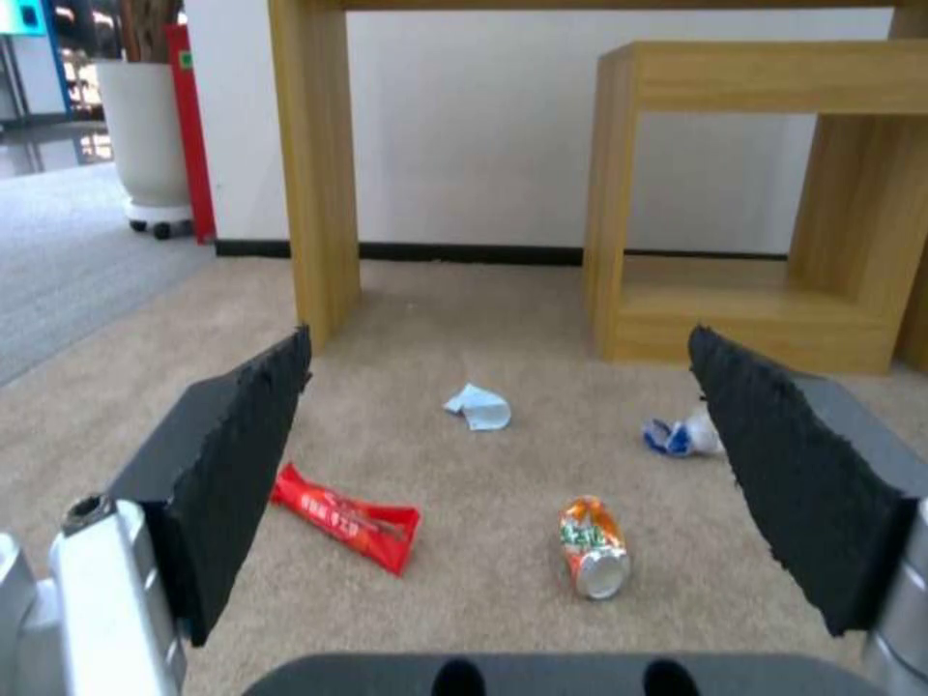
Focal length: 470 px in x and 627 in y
Let's figure out how wide the can is.
About 0.074 meters.
Not the pixel distance, the real one: how far is the can from the red wrapper?
0.304 meters
